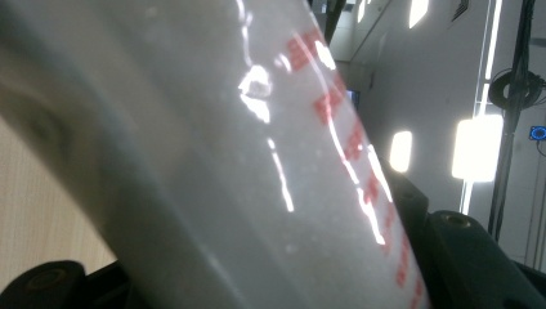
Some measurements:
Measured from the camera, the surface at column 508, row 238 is 2.2 m away.
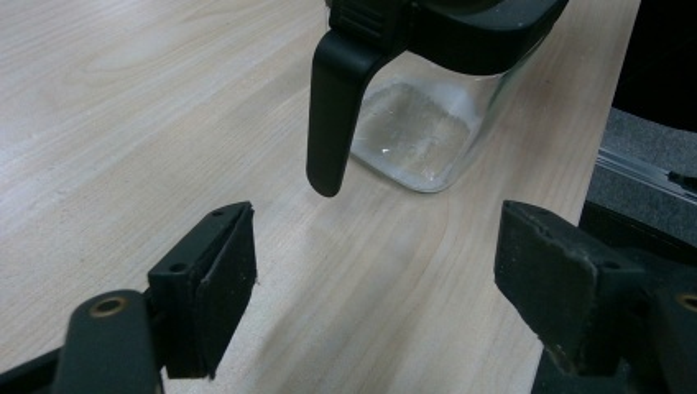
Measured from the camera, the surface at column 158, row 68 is 0.2 m away.
